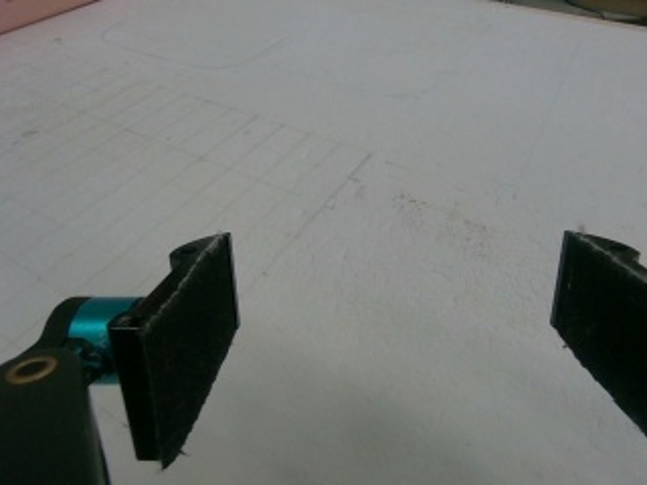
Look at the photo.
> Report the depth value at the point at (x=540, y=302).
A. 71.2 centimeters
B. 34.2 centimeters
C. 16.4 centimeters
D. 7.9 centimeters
C. 16.4 centimeters
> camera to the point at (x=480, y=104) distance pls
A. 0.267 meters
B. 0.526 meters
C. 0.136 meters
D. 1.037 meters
A. 0.267 meters
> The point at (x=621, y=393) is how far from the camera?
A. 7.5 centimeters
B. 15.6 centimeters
A. 7.5 centimeters
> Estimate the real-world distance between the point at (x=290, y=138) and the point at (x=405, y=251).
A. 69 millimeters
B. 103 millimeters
B. 103 millimeters
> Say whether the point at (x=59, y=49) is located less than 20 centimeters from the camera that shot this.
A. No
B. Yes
A. No
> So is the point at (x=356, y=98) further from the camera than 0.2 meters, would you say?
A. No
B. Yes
B. Yes
